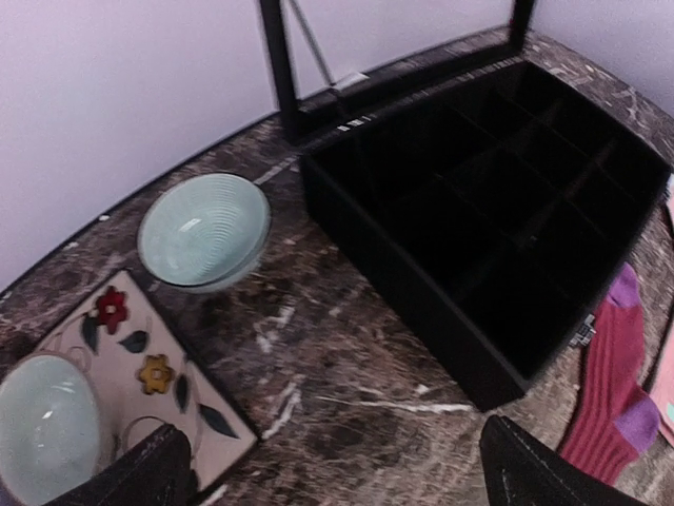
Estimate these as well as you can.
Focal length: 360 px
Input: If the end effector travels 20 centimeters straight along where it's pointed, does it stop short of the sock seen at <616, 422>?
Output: no
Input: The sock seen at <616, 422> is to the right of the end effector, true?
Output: yes
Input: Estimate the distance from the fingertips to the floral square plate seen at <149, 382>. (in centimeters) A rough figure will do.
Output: It measures 22 centimeters.
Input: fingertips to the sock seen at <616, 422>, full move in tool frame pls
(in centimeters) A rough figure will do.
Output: Shift 24 centimeters right, 13 centimeters down and 8 centimeters forward.
